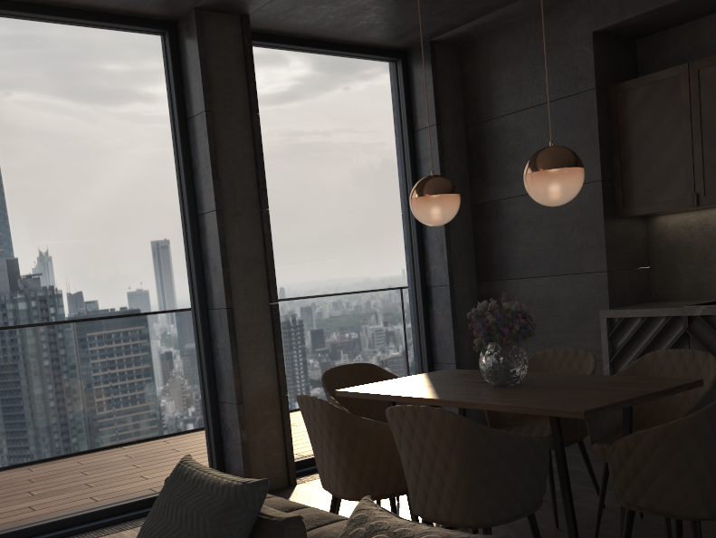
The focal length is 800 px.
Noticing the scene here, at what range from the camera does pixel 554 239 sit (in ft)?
18.8

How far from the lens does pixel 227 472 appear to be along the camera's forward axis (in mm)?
5095

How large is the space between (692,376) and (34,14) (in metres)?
3.98

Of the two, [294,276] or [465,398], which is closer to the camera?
[465,398]

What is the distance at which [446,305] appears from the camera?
6144 mm

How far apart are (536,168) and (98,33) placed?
297 centimetres

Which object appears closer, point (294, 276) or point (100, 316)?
point (100, 316)

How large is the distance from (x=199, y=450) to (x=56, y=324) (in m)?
1.21

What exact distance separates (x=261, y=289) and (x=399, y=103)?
2051 millimetres

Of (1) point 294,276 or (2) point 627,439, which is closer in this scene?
(2) point 627,439

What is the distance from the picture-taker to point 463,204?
6.29m

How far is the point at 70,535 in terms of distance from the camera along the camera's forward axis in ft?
14.5

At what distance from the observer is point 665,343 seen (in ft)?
16.4

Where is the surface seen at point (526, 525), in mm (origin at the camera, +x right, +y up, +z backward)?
(843, -1277, -3886)

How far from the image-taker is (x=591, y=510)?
4.04 meters

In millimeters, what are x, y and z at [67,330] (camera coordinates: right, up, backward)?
(-1693, -355, -4628)

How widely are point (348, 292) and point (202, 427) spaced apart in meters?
1.50

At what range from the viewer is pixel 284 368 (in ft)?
16.9

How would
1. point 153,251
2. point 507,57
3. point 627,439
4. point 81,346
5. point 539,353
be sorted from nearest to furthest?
1. point 627,439
2. point 539,353
3. point 81,346
4. point 153,251
5. point 507,57

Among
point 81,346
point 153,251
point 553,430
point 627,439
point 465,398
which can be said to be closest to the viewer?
point 627,439

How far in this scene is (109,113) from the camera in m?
4.90

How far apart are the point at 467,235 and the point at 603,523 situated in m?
2.91

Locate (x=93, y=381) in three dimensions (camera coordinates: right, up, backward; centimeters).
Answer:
(-157, -67, -469)
